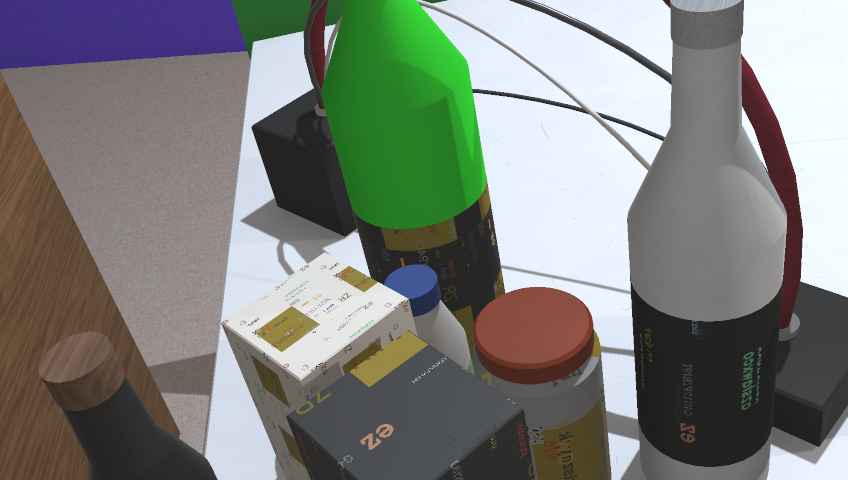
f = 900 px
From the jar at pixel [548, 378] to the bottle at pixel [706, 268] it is 0.099 meters.
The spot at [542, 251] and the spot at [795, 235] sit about 0.254 meters from each other.
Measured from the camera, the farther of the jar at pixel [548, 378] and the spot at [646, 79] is the spot at [646, 79].
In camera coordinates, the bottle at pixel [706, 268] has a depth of 0.423 meters.
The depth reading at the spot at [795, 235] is 0.528 meters.
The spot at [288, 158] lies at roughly 0.810 meters from the camera.
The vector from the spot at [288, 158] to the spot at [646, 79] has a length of 0.396 meters.
